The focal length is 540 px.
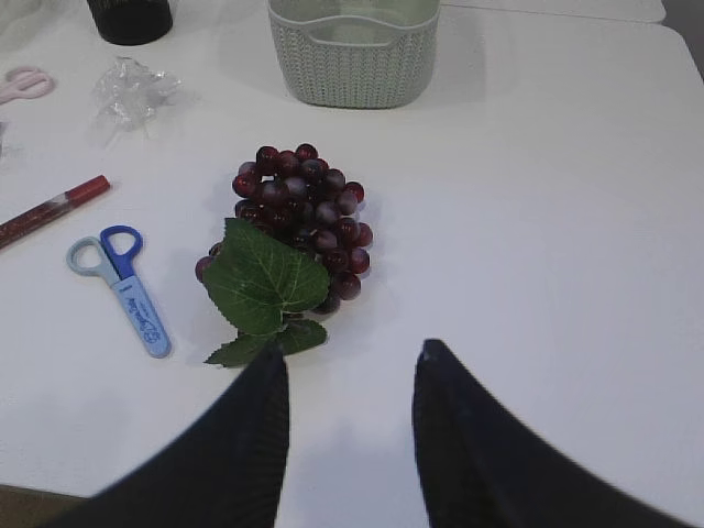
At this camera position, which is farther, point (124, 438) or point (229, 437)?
point (124, 438)

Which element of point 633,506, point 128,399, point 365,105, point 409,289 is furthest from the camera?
point 365,105

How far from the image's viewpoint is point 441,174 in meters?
0.469

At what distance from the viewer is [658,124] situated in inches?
20.18

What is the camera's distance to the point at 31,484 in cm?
31.0

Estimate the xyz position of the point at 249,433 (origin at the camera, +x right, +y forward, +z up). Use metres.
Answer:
(-0.016, 0.081, -0.028)

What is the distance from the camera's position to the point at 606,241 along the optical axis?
0.426 meters

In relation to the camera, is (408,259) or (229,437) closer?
(229,437)

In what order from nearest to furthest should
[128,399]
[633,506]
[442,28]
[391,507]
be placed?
[633,506]
[391,507]
[128,399]
[442,28]

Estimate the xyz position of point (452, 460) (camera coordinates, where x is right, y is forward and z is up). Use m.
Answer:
(0.016, 0.087, -0.035)

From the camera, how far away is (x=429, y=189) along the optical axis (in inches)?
17.97

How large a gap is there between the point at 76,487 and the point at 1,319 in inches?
5.41

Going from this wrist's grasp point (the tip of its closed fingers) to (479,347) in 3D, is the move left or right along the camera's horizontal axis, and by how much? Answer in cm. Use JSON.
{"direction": "right", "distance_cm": 8.6}

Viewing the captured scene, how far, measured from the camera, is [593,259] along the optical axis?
0.415 m

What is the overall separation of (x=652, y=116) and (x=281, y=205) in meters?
0.379

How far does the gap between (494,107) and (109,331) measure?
1.282 ft

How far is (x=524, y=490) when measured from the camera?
0.217 ft

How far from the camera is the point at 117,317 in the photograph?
14.84 inches

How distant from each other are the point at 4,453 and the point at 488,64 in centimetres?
52.8

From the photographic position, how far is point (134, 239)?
16.48 inches

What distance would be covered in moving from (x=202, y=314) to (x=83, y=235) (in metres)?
0.124

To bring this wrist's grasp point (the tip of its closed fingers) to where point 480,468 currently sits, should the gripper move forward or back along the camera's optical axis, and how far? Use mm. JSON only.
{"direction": "back", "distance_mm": 49}

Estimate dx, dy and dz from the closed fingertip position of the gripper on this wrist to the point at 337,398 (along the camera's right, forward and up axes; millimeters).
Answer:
(-10, 223, -73)

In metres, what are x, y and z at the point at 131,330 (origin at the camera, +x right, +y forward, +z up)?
(-0.152, 0.371, -0.060)

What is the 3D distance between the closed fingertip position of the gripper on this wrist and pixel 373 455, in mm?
226

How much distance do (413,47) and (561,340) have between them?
26.8 cm
